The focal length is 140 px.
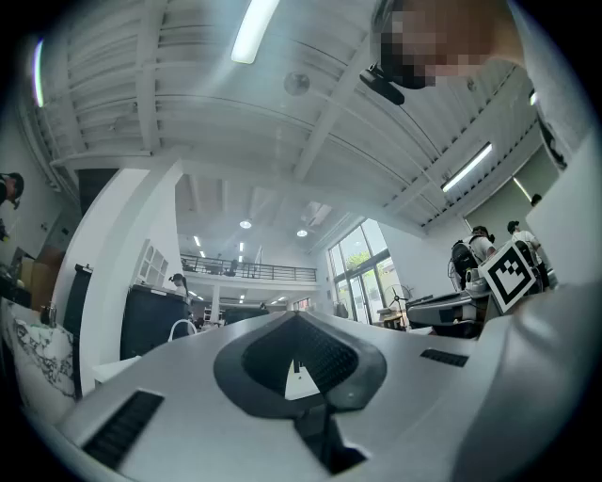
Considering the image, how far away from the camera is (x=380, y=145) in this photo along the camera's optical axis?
146.6 cm

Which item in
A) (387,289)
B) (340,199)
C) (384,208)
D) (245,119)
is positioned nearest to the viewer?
(245,119)

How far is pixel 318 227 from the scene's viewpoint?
7067mm

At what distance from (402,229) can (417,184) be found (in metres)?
1.194

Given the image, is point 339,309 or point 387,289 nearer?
point 387,289

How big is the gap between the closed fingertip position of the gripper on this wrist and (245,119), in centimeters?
175.7

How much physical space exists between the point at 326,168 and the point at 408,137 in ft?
3.875

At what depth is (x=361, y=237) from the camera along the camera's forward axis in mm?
5809

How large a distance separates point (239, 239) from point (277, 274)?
2.715 meters

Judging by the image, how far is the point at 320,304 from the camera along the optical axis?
22.519ft

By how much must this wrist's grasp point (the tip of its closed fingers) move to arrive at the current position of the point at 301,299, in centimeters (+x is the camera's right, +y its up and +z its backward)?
(10.7, -313.5, -723.8)

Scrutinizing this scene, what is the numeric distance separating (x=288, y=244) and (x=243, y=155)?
6537mm

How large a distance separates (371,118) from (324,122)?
0.568 metres

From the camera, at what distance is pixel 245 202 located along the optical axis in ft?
19.553

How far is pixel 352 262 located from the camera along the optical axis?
6123 mm

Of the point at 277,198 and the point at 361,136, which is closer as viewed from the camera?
the point at 361,136

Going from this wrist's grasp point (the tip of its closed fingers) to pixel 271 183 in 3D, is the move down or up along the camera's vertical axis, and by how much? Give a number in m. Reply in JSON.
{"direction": "up", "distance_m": 0.753}

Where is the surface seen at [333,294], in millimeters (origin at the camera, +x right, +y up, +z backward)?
(1647, -2570, -6511)

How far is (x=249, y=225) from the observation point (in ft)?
20.090

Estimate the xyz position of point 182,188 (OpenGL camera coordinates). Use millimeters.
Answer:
(-4749, 2142, -4639)

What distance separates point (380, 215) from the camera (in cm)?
236.9

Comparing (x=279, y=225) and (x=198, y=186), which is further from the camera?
(x=279, y=225)

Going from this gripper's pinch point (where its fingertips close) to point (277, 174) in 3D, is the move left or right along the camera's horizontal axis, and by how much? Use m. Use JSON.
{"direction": "left", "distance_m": 0.278}

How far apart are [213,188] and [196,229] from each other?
2371mm

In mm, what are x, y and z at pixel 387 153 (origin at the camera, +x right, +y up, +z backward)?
(1192, 1187, -1568)

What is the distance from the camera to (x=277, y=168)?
168.6 centimetres

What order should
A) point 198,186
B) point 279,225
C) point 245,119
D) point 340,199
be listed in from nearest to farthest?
1. point 245,119
2. point 340,199
3. point 198,186
4. point 279,225
